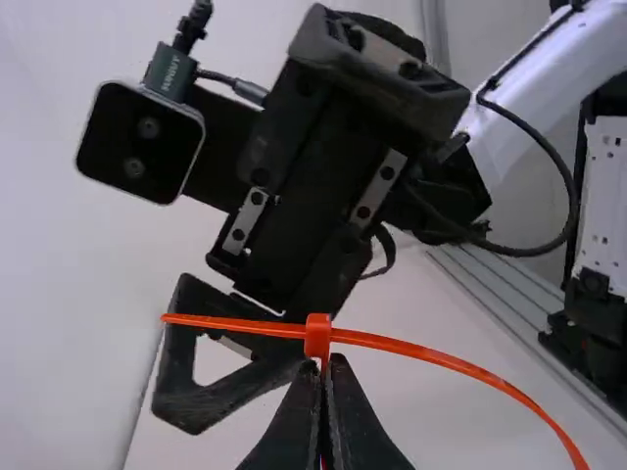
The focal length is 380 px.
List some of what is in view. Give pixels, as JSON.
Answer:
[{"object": "strap", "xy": [441, 355]}]

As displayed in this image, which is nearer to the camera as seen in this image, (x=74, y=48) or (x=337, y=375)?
(x=337, y=375)

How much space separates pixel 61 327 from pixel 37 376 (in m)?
0.094

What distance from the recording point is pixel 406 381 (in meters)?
0.619

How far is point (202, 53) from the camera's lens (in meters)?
0.756

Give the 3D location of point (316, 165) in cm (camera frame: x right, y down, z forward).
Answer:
(-0.2, -3.1, 16.3)

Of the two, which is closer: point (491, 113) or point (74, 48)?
point (491, 113)

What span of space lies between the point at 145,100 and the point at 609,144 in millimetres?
407

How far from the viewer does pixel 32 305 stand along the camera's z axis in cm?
54.9

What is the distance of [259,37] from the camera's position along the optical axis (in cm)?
76.6

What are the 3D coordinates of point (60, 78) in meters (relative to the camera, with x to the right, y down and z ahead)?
(-0.501, -0.306, 0.724)

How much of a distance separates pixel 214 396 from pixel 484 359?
0.606 metres

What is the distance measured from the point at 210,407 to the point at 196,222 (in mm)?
824

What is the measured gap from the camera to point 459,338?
675mm

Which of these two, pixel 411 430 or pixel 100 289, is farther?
pixel 100 289

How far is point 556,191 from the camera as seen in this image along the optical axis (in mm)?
1061

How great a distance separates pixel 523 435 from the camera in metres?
0.493

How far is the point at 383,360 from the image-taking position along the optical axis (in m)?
0.672
